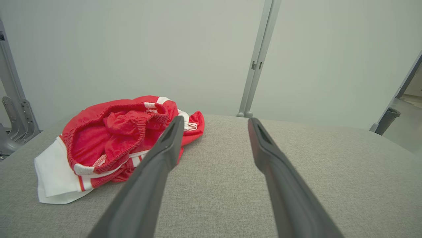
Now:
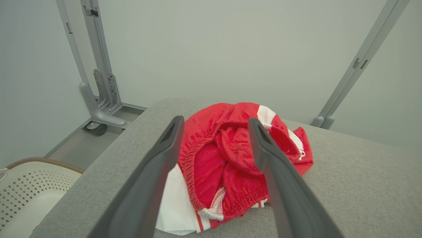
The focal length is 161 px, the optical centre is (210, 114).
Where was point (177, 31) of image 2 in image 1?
[93, 49]
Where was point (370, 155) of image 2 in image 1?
hidden
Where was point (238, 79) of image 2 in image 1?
[162, 89]
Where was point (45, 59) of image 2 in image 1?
out of view
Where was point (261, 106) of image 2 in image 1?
[160, 97]
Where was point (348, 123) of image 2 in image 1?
[262, 114]
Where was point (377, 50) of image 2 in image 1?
[264, 53]
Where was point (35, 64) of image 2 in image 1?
out of view
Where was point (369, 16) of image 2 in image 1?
[250, 28]
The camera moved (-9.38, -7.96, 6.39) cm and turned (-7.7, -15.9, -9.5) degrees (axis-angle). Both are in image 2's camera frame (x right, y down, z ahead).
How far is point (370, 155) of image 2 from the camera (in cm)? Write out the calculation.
Match in image 1: hidden, so can't triangulate
Depth ~ 32.9 cm
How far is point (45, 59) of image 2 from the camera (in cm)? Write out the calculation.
Match in image 1: out of view, so can't triangulate
Depth ~ 44.7 cm
